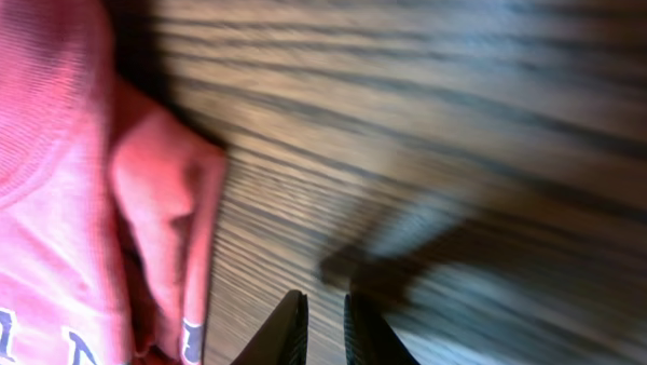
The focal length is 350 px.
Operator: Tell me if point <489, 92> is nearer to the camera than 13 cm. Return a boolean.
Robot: true
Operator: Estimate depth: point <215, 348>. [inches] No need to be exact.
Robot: Close to 7 in.
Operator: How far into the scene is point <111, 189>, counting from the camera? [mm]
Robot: Around 97 mm.
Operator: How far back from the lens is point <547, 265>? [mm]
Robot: Somewhere near 64 mm.
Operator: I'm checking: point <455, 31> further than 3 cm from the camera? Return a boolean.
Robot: true
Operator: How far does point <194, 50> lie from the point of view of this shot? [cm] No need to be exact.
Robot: Point <194, 50> sits about 9 cm away.
